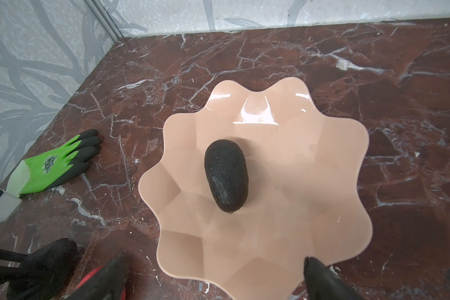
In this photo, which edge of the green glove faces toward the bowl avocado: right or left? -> right
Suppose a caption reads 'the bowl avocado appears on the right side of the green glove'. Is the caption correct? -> yes
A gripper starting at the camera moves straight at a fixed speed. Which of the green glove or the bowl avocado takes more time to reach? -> the green glove
